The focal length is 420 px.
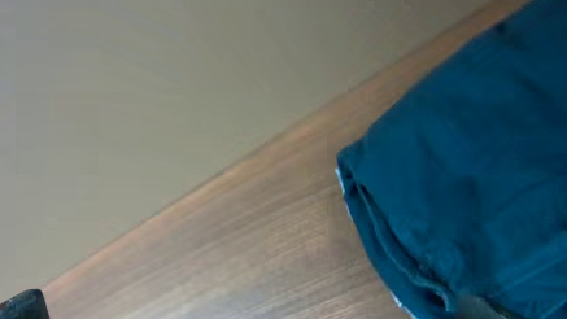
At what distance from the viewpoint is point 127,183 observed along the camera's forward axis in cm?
58.0

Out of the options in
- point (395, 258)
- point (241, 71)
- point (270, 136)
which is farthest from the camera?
point (270, 136)

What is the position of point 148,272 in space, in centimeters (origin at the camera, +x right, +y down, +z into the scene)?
(-19.0, 15.9, 58.1)

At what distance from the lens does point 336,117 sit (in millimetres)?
536

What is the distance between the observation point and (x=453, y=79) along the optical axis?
33.8 cm

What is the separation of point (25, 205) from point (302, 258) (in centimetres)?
39.5

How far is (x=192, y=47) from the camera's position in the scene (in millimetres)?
449

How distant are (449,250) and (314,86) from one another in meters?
0.305

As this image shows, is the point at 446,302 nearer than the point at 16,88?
Yes

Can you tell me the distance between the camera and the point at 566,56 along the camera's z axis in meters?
0.296

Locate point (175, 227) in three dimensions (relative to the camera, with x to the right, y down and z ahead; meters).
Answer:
(-0.155, 0.098, 0.597)

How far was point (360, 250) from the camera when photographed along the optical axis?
429 mm

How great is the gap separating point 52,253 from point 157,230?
194 millimetres

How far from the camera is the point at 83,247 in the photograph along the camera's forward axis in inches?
26.09

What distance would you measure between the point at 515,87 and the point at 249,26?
26.2 centimetres

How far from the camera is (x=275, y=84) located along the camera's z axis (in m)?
0.515

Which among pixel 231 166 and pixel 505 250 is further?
pixel 231 166

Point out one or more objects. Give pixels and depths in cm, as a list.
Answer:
- navy shorts [524, 173]: 27.8 cm
